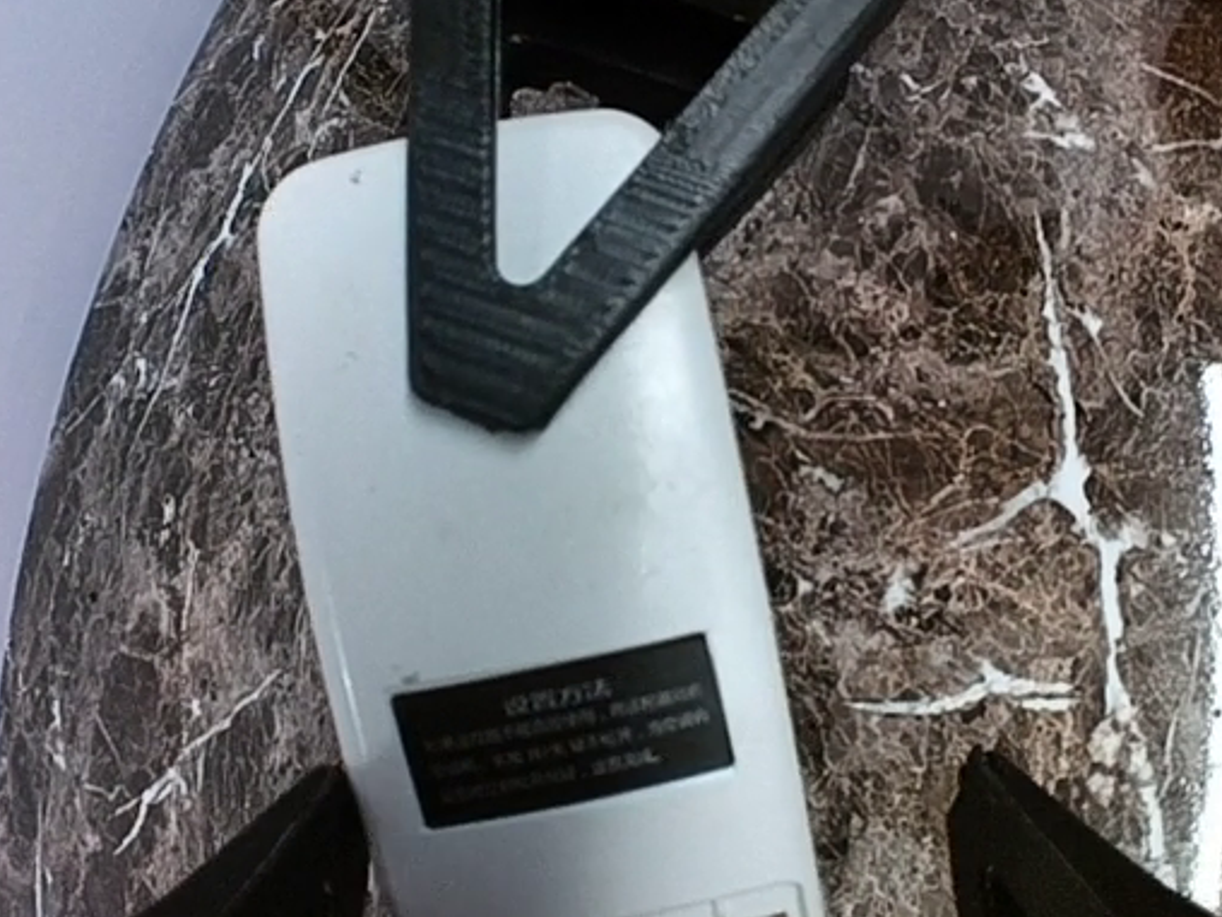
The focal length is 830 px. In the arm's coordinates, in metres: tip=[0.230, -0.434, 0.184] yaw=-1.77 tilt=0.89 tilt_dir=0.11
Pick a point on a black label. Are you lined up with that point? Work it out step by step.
Black label: at (604, 725)
Where the gripper would land, going straight down: (661, 811)
Offset right in the image: about -0.002 m
Offset up in the image: about 0.012 m
Image right, in the arm's axes = (cos(yaw), sin(yaw)) = (cos(-1.77), sin(-1.77)) = (-0.198, -0.980)
Image up, in the arm's axes = (-sin(yaw), cos(yaw)) = (0.980, -0.198)
Move = offset right * image right + offset up * image up = -0.002 * (-0.198, -0.980) + 0.012 * (0.980, -0.198) = (0.012, 0.000) m
Target = tip + move = (0.230, -0.434) + (0.012, 0.000) = (0.242, -0.434) m
Distance to move = sqrt(0.012^2 + 0.000^2) = 0.012 m
Lined up (within 0.02 m)? 0.012 < 0.02, so yes
